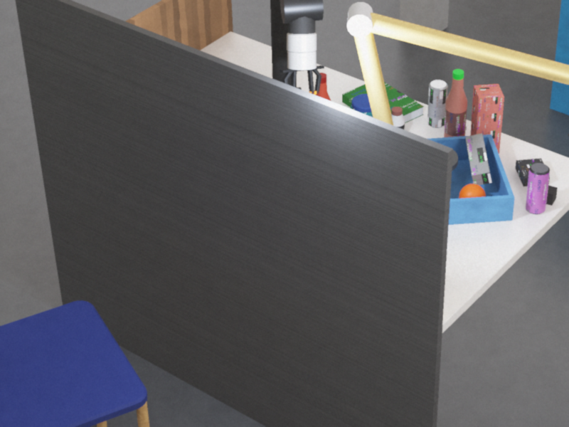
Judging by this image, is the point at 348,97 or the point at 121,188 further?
the point at 348,97

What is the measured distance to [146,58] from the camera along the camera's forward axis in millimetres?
3458

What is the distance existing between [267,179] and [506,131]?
1954 millimetres

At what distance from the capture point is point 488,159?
382.8 centimetres

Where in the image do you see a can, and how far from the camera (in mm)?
(537, 188), 3593 mm

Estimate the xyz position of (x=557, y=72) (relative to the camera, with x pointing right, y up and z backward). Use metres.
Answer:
(0.629, 0.324, -3.185)

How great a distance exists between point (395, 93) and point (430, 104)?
6.80 inches

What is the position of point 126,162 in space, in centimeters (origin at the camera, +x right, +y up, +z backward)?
(-42.5, 13.7, -373.0)

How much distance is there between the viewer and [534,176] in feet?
11.728

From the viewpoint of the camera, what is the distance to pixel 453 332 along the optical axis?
4.237 metres

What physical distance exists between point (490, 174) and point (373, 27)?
80.0cm

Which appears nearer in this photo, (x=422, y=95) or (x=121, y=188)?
(x=121, y=188)

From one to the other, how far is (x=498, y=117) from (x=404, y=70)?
172.8 cm

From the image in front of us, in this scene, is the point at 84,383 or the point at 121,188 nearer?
the point at 84,383

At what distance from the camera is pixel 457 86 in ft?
12.480

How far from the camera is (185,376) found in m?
4.072

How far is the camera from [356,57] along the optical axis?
5.592m

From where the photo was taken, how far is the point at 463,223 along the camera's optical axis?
3619 millimetres
